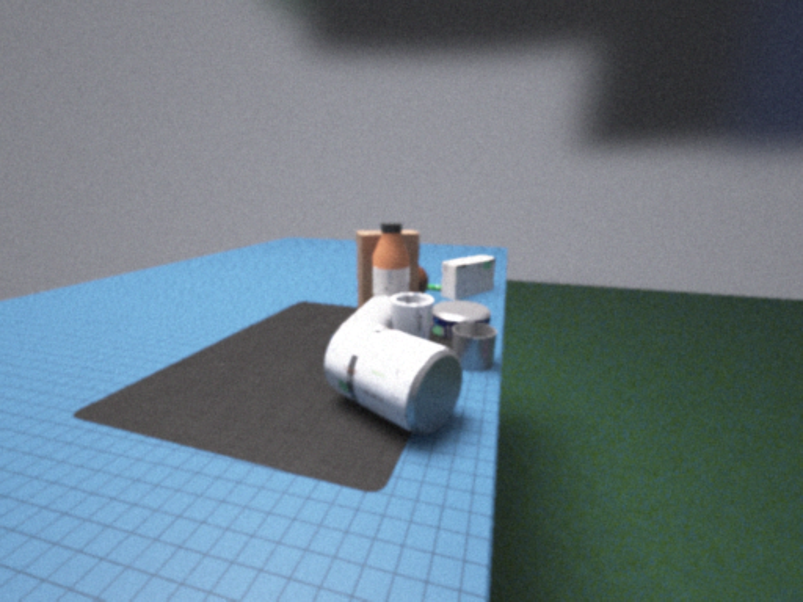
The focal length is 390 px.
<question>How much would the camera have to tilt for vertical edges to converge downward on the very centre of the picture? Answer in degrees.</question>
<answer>74 deg</answer>
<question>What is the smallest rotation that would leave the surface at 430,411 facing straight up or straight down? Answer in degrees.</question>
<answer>90 deg</answer>
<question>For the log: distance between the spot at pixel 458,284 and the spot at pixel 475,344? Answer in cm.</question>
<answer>30.0 cm</answer>
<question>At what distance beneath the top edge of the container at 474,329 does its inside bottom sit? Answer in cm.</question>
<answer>4.0 cm</answer>
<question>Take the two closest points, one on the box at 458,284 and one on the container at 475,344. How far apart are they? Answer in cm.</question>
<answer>24.3 cm</answer>
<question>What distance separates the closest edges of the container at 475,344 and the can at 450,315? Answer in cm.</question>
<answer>3.9 cm</answer>
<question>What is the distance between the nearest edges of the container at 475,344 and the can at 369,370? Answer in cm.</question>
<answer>7.5 cm</answer>
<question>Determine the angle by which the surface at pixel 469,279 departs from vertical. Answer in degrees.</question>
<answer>0 deg</answer>
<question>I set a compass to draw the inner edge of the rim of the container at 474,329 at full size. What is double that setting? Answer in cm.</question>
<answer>4.7 cm</answer>
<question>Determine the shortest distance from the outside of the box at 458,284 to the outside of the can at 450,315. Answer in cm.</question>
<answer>11.9 cm</answer>
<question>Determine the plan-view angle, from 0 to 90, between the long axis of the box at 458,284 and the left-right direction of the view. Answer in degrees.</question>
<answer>41 deg</answer>
